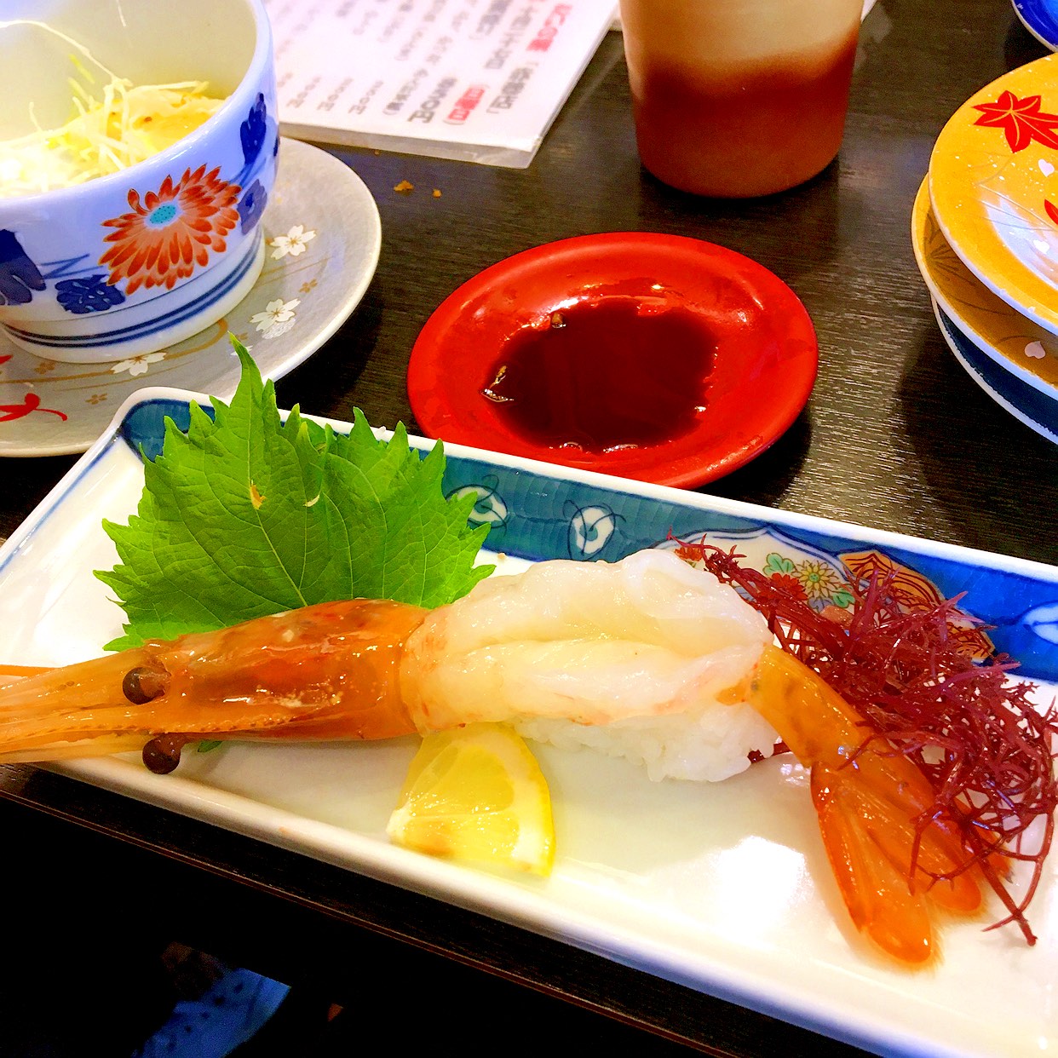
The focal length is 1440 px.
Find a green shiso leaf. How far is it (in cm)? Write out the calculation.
Pixel: (283, 520)
Opposite edges: (108, 532), (470, 507)
Span in the image = √((470 - 108)² + (532 - 507)²) = 363 px
Physical span ≈ 7.0 cm
Distance from the camera = focal length · physical span / span in the image = 1440 · 7.0 / 363 = 27.8 cm
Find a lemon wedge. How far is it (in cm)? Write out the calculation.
Pixel: (477, 800)
Opposite edges: (407, 773), (554, 834)
Span in the image = √((554 - 407)² + (834 - 773)²) = 159 px
Physical span ≈ 2.8 cm
Distance from the camera = focal length · physical span / span in the image = 1440 · 2.8 / 159 = 25.4 cm
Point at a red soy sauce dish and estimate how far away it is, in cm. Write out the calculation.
Pixel: (617, 359)
Opposite edges: (411, 362), (817, 355)
Span in the image = √((817 - 411)² + (362 - 355)²) = 406 px
Physical span ≈ 9.2 cm
Distance from the camera = focal length · physical span / span in the image = 1440 · 9.2 / 406 = 32.6 cm
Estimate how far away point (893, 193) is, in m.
0.368
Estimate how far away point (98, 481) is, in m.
0.305
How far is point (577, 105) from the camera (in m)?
0.418
